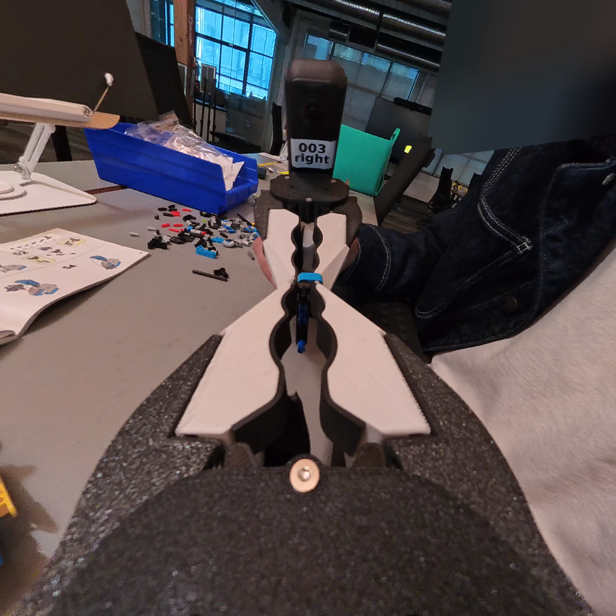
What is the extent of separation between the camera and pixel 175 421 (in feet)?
0.215

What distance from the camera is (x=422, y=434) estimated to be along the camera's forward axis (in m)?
0.063

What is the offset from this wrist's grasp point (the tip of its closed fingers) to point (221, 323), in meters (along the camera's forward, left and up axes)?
(0.139, 0.098, -0.032)

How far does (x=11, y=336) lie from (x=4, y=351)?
13 millimetres

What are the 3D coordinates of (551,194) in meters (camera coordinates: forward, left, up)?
(0.224, -0.211, 0.098)

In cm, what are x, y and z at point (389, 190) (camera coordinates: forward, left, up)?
(111.7, -35.4, 51.0)

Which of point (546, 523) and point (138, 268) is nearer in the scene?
point (546, 523)

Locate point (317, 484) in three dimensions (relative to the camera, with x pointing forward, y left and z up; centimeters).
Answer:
(5.1, -0.2, -3.5)

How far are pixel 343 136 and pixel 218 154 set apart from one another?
92.1 centimetres

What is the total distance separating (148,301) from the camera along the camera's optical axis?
0.288m

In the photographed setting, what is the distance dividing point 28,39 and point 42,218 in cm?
21.2

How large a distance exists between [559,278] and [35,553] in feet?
1.320

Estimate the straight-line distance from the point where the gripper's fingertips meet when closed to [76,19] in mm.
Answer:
546

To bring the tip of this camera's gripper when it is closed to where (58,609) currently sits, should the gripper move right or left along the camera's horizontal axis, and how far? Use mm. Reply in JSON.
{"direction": "left", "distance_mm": 36}

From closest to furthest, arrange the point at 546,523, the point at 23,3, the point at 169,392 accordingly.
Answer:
the point at 169,392, the point at 546,523, the point at 23,3

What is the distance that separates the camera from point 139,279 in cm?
31.6

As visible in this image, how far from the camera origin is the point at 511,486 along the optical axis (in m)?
0.054

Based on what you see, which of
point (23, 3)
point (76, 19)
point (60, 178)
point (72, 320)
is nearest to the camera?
point (72, 320)

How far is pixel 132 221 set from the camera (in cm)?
43.2

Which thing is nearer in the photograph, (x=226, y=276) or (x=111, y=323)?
(x=111, y=323)

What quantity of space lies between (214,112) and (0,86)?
4.288 meters

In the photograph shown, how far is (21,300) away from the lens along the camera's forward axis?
0.743ft

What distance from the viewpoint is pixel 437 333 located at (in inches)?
14.63

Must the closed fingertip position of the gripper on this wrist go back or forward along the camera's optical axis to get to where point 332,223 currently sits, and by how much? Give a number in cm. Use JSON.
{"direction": "forward", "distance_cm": 5.7}

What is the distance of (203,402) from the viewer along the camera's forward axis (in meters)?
0.070

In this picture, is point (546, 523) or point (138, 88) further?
point (138, 88)

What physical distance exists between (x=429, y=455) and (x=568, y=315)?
0.889ft
